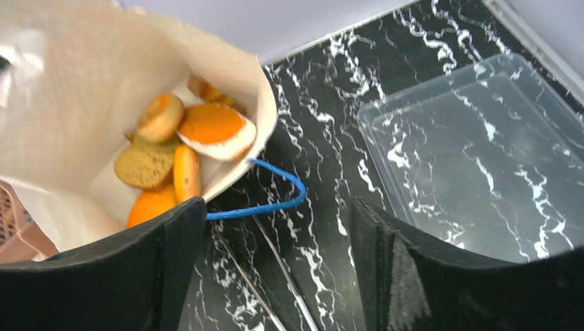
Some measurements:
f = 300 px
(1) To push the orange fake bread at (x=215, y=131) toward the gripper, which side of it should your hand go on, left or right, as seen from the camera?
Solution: left
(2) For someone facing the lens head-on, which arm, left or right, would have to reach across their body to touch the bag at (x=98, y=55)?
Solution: left
